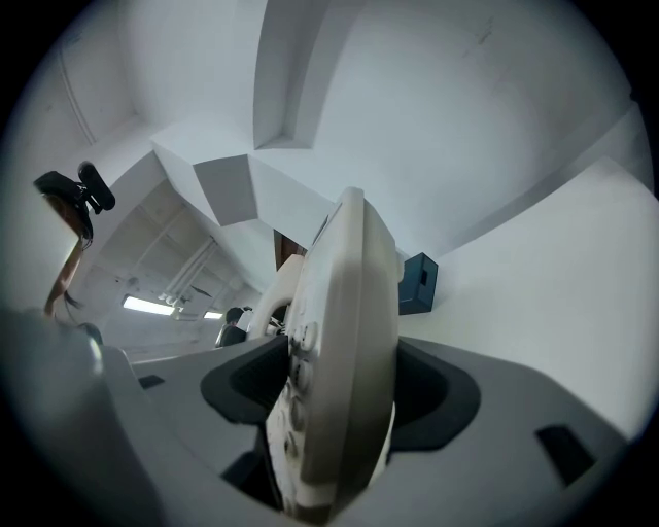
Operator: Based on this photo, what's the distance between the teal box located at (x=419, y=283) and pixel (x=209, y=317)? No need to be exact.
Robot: It's about 199 in.
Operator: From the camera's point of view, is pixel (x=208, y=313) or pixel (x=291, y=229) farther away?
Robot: Pixel (x=208, y=313), it's more distant.
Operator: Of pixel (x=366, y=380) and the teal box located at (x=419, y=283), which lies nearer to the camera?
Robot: Pretty sure it's pixel (x=366, y=380).
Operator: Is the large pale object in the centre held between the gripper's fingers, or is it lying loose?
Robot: The large pale object is held between the gripper's fingers.
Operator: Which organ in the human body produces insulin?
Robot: The pancreas
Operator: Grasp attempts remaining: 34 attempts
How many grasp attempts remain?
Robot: There are 34 grasp attempts remaining.
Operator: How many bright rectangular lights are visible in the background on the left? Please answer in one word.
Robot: Two
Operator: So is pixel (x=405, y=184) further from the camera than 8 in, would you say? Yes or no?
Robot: yes
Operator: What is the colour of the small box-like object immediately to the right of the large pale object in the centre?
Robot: The small box-like object is dark teal.
